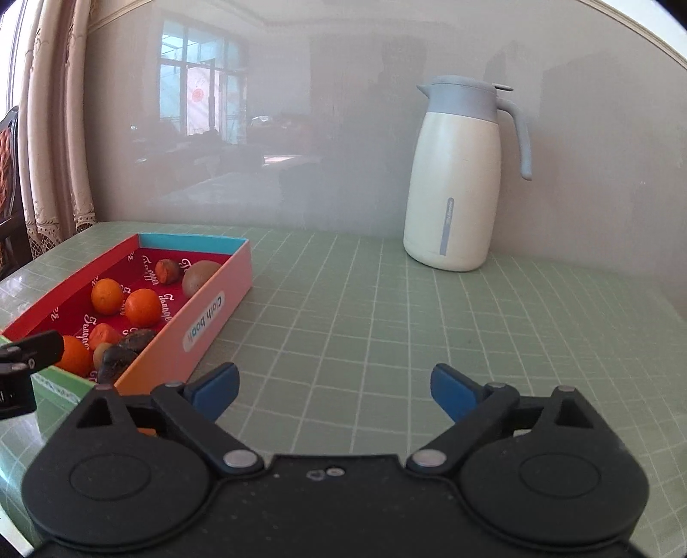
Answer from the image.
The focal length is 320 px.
Report the depth value at the jug at pixel <457, 180>. (Unit: centimetres) Reply in plain English.
The depth at the jug at pixel <457, 180> is 35.9 cm.

Report the depth value at the surface at <74, 190>. (Unit: centimetres) Reply in plain English.
The depth at the surface at <74, 190> is 53.4 cm.

Report the depth value at the surface at <508, 376>. (Unit: centimetres) Reply in plain English.
The depth at the surface at <508, 376> is 24.1 cm.

